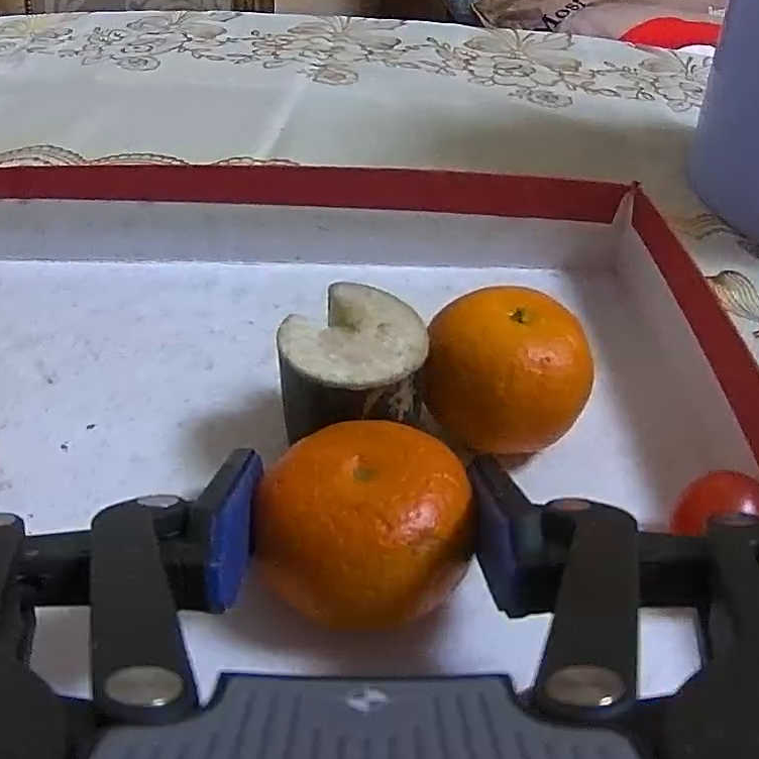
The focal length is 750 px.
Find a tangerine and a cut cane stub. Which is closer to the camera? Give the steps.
Tangerine: pixel (365, 524), depth ≈ 12.3 cm
Cut cane stub: pixel (354, 364), depth ≈ 16.2 cm
Compare the depths: 12.3 < 16.2
Closer: tangerine
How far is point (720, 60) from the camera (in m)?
0.31
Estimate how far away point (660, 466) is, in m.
0.18
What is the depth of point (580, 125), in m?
0.38
